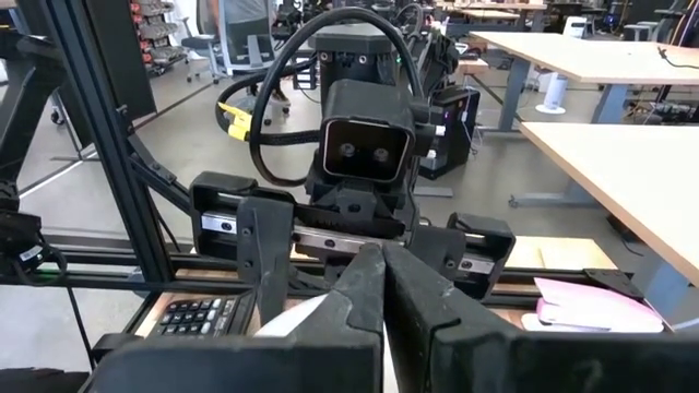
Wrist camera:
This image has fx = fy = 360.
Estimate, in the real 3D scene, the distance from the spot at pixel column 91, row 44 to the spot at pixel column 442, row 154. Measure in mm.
1813 mm
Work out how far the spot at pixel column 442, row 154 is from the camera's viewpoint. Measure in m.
1.999 m
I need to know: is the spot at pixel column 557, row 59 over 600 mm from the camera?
Yes
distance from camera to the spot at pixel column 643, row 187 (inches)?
26.1 in
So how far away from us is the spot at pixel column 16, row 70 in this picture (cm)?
43.3 cm
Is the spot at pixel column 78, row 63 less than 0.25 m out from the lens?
No
